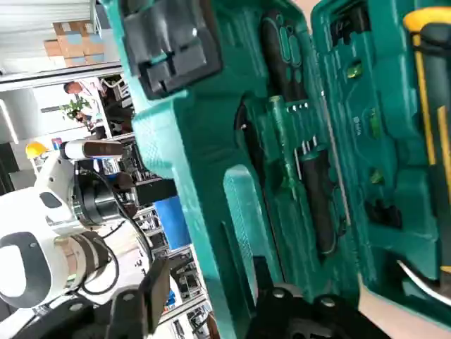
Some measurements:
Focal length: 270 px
**my fingertips and the toolbox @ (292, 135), less than 5 cm apart?**
no

